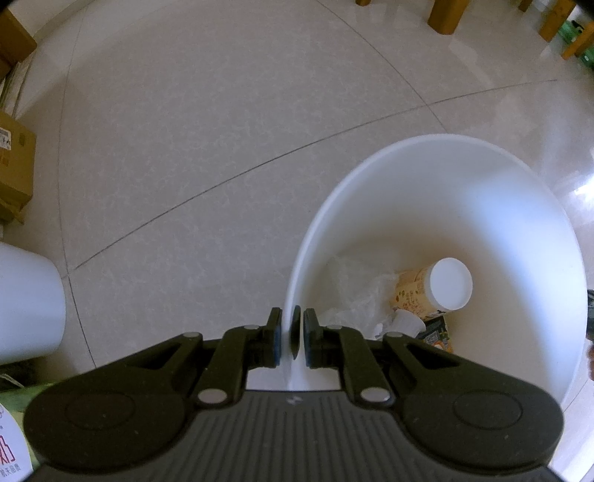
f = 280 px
Depth of point (259, 34) from the viewer, in millimetres? Digits only.
514
For the log: distance between point (503, 111) and point (273, 236), in millimetres? Digits only.
638
Can you measure point (384, 114) to point (348, 160), in millimetres? Digits only.
134
Less than 570 millimetres from the camera: is that where point (348, 160) is? Write 1 for yes and 0 for no.
1
